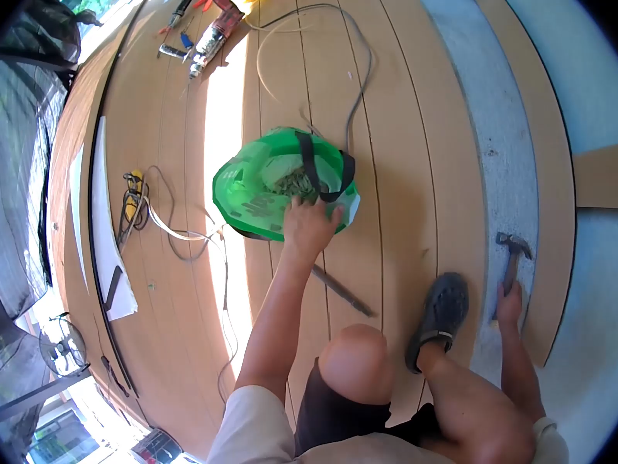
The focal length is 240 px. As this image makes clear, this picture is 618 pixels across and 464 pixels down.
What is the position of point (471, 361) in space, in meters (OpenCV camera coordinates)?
(0.529, 0.412, 0.548)

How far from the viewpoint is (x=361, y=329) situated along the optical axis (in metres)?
0.389

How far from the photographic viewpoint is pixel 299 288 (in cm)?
39.3

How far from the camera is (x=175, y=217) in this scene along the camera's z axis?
731mm

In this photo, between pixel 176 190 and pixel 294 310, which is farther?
pixel 176 190

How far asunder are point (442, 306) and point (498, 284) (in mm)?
225

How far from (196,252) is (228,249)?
13.1 cm

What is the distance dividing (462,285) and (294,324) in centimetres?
42.2

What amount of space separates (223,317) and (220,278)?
134 mm

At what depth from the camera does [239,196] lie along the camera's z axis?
20.90 inches

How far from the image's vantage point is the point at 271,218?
51.3cm

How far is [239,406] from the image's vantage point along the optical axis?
0.793 feet

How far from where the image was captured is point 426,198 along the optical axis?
21.75 inches

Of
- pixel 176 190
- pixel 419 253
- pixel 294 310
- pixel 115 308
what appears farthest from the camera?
pixel 115 308

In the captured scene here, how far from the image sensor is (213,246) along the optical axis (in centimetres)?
70.2

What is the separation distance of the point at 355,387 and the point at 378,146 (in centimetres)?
54.7

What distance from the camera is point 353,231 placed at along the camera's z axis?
60.9cm

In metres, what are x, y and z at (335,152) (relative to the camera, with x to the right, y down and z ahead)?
(0.050, -0.150, 0.429)

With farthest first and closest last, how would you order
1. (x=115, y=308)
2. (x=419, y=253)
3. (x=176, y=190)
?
1. (x=115, y=308)
2. (x=176, y=190)
3. (x=419, y=253)

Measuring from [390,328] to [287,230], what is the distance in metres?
0.404

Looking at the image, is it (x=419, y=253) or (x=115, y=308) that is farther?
(x=115, y=308)

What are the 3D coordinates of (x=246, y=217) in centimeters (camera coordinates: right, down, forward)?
(-13.1, -3.1, 49.0)
